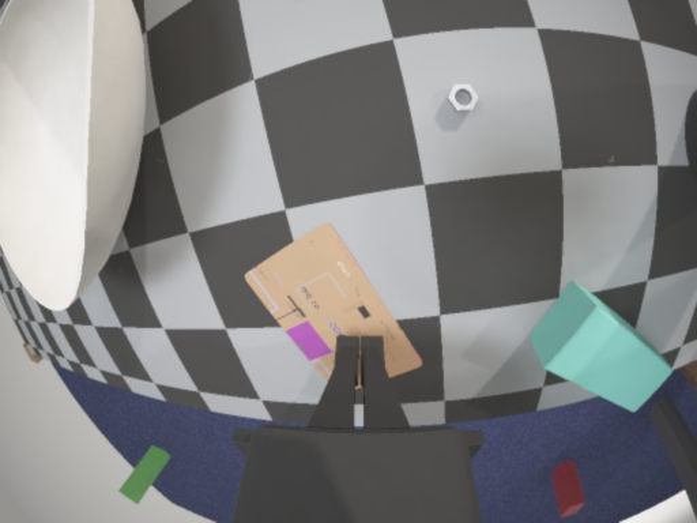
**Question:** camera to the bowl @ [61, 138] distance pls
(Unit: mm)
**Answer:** 132 mm.

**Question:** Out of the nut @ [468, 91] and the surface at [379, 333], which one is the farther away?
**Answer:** The surface at [379, 333].

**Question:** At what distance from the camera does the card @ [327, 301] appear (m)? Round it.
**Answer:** 0.14 m.

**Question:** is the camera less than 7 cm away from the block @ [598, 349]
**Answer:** Nope.

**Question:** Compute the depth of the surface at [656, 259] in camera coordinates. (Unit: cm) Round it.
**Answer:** 10 cm.

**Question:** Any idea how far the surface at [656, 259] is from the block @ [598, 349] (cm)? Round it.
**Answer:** 6 cm.

